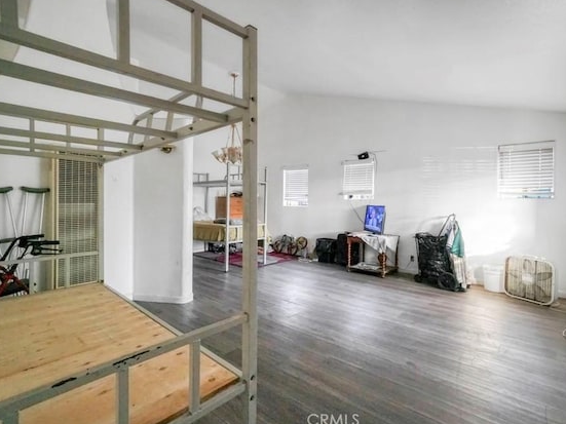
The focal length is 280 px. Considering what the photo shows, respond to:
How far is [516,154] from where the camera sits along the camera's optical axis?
390 centimetres

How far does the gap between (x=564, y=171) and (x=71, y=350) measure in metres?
5.49

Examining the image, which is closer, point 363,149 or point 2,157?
point 2,157

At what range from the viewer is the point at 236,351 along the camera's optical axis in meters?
2.42

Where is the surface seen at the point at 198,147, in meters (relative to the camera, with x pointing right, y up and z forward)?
(-2.23, 1.74, 7.56)

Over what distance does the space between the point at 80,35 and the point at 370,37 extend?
3.22m

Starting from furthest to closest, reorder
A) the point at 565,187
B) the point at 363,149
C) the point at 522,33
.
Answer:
the point at 363,149 > the point at 565,187 > the point at 522,33

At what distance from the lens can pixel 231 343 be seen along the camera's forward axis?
2.55 m

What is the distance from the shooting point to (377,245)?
4801 millimetres

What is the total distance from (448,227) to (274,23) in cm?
389

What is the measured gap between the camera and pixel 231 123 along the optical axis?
116 cm

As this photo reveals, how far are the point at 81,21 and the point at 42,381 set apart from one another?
12.2ft

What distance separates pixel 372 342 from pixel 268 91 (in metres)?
5.66

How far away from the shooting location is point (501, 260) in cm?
400

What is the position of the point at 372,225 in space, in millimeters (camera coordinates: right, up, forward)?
(1726, -255, 5207)

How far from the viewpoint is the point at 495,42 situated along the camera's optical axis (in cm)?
227

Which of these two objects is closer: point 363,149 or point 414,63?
point 414,63

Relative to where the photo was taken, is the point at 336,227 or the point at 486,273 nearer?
the point at 486,273

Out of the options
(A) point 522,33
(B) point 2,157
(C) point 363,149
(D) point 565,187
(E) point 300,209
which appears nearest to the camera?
(A) point 522,33

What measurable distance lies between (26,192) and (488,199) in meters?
5.90

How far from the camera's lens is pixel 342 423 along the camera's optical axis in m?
1.63

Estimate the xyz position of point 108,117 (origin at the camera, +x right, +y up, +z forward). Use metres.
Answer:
(-2.01, 1.10, 3.34)

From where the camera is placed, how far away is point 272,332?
277 centimetres
